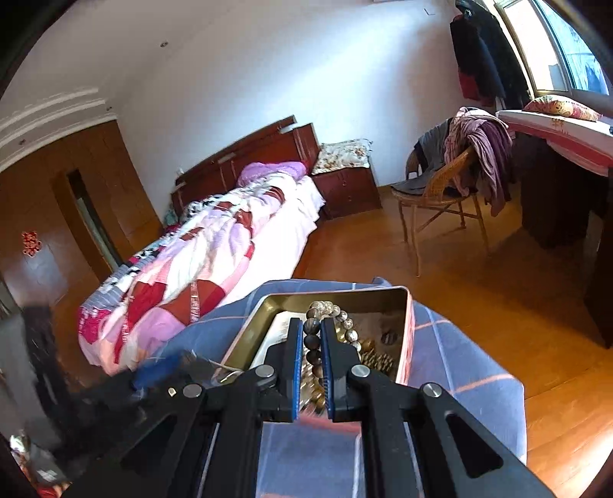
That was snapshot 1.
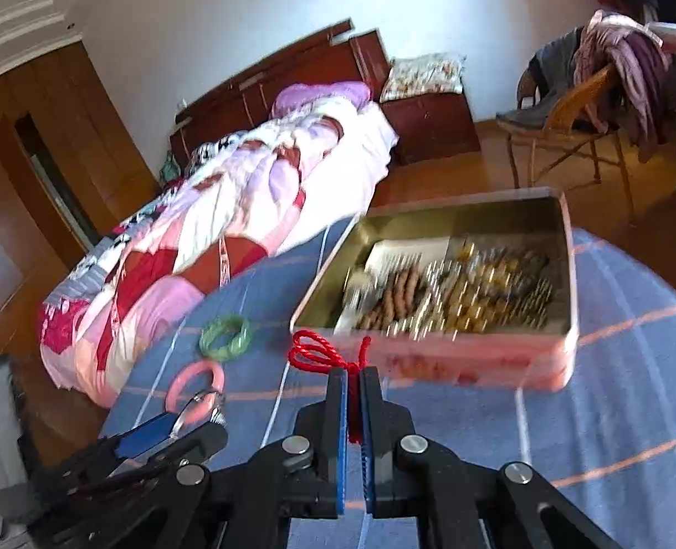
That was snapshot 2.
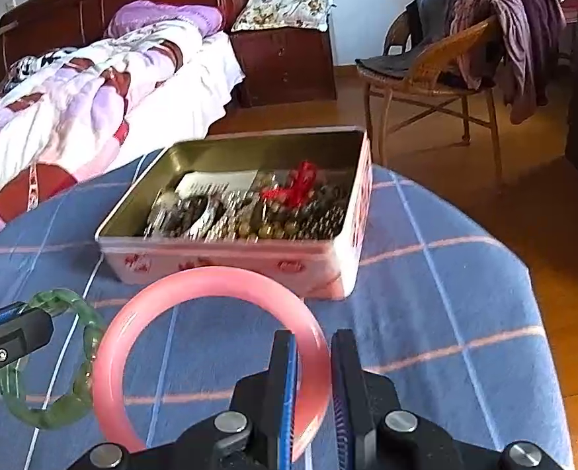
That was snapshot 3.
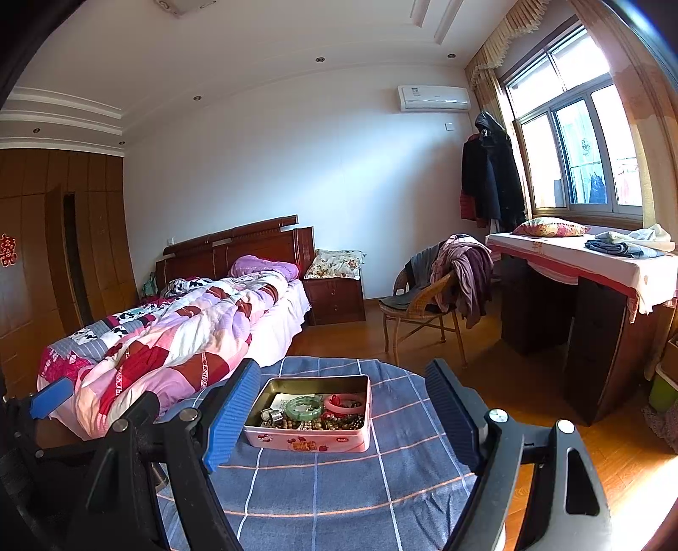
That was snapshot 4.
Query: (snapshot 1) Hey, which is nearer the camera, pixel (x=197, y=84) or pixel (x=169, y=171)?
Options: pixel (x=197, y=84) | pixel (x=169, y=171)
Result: pixel (x=197, y=84)
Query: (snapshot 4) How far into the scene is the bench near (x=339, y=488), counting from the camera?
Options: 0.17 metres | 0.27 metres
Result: 0.27 metres
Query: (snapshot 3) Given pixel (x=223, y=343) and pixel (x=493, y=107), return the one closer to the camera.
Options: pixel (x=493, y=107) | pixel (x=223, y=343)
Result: pixel (x=223, y=343)
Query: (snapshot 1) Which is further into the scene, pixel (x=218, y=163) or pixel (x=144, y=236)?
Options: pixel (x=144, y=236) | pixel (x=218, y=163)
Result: pixel (x=144, y=236)
